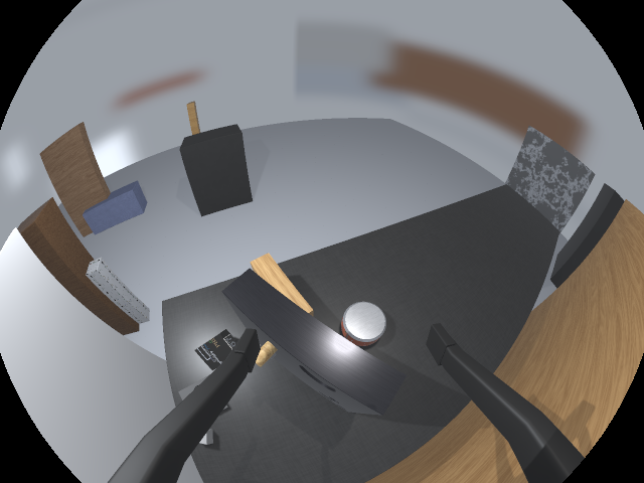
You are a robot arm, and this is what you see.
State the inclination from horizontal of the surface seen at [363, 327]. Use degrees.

Roughly 0°.

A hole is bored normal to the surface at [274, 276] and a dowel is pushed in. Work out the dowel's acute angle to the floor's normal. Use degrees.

Roughly 0°.

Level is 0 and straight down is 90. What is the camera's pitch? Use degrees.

Roughly 46°.

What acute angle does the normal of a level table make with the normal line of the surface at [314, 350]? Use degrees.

Roughly 0°.

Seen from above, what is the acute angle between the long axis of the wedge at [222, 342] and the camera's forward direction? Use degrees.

Roughly 43°.

